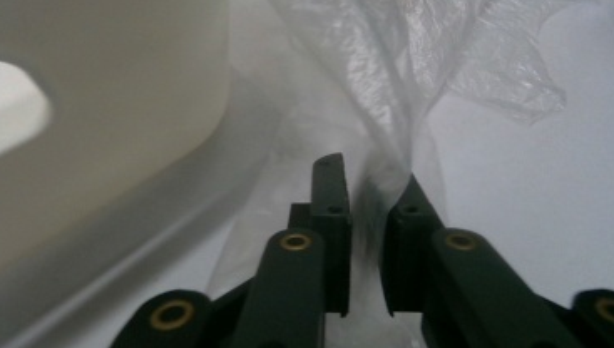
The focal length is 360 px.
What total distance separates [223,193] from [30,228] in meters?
0.055

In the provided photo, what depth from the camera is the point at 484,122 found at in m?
0.163

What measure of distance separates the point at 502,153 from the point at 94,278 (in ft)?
0.532

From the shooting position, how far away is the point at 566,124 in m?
0.168

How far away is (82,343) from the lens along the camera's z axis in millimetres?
106

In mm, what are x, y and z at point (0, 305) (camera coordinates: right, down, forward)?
(-88, 38, 108)

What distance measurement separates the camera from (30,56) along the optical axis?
0.065m

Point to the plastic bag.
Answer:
[400,72]

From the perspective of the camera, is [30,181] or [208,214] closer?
[30,181]

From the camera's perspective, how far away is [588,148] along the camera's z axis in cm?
16.3

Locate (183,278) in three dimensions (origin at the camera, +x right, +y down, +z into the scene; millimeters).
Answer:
(-39, 33, 117)

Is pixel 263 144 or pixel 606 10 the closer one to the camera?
pixel 263 144

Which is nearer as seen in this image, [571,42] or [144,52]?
[144,52]

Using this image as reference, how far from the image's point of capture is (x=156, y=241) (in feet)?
0.398

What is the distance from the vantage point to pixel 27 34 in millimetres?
61

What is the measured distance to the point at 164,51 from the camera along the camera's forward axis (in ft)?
0.288

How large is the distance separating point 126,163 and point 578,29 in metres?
0.245

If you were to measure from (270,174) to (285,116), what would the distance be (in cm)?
3.1
